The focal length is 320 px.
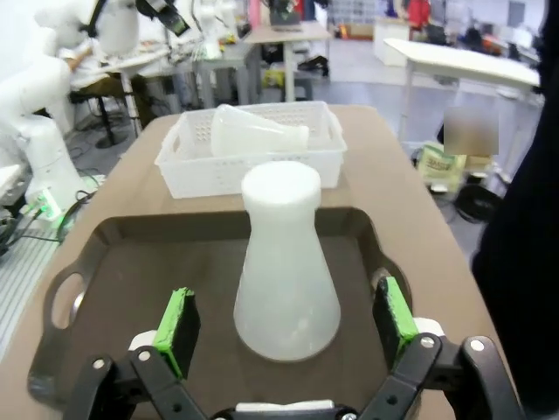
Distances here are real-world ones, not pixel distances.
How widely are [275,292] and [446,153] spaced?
172.7 cm

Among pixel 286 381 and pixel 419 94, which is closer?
pixel 286 381

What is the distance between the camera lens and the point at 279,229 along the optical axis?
199mm

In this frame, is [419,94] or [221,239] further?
[419,94]

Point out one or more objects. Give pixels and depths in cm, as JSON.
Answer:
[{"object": "standing flask", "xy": [287, 280], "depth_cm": 22.5}]

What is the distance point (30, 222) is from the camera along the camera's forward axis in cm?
64.5

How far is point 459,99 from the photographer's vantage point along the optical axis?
3.480 m

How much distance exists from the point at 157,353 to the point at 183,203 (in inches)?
16.35

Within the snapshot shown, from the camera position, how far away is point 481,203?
5.607ft

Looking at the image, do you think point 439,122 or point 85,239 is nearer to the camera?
point 85,239

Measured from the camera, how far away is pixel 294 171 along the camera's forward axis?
20.6 cm

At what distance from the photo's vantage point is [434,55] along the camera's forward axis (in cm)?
150.1

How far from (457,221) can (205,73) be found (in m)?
1.910

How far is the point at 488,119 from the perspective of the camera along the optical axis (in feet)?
9.801

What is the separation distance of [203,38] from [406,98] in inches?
54.71

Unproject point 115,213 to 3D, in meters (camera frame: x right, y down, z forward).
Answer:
(-0.271, -0.007, 0.477)

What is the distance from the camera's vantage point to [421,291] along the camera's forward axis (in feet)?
1.081

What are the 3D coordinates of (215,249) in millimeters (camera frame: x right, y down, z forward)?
(-83, 40, 399)
